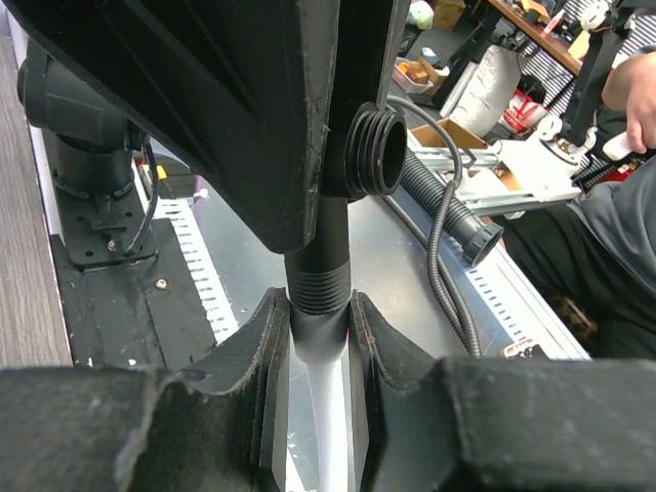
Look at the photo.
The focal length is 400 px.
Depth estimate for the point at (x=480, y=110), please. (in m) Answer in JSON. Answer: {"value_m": 2.777}
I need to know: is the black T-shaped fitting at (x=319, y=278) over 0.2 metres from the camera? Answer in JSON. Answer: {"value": false}
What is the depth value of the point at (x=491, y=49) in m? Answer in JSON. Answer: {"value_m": 2.659}
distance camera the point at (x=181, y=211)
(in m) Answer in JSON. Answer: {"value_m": 0.421}
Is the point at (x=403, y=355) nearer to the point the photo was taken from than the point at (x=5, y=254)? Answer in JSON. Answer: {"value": true}
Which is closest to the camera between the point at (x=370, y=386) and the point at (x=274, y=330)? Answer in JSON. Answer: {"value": "point at (x=370, y=386)"}
